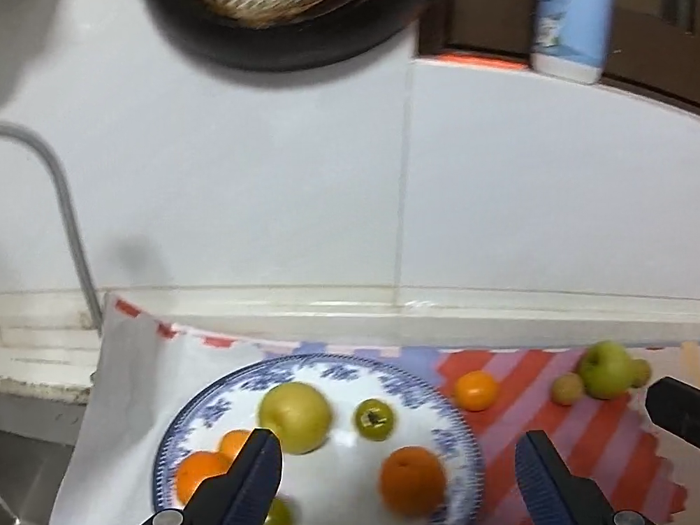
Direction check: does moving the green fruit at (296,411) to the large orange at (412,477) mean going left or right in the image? right
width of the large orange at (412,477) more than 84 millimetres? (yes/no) no
